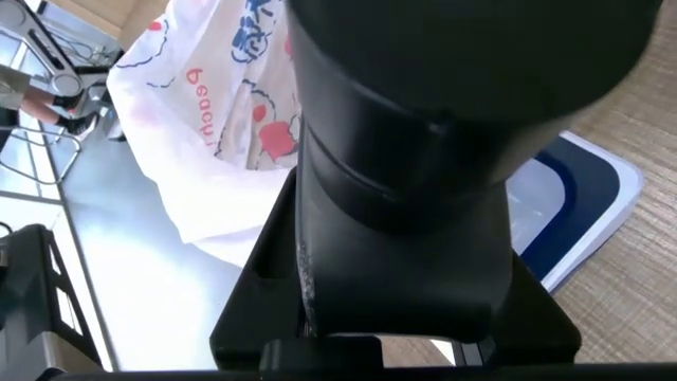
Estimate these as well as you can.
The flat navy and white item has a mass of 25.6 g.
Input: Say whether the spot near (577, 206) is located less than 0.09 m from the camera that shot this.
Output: Nope
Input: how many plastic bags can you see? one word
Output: One
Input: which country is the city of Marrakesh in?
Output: Marrakesh is in Morocco.
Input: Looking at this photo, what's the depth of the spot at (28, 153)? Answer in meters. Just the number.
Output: 2.587
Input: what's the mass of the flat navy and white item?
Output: It has a mass of 25.6 g.
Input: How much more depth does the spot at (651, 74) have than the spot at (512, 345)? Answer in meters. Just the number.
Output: 0.110
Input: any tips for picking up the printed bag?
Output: Pinch a loose fold of the plastic and lift slowly so it doesn't tear or spill anything inside.
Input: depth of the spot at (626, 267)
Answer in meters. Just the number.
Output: 0.165
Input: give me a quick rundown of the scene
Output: A big black rounded object fills the middle of the view, with black gripper parts around its base. Behind it are a white plastic bag with red and blue print and a flat navy and white item on a wood-grain surface. At the left there's a pale shiny floor and part of a person's legs in dark shoes.
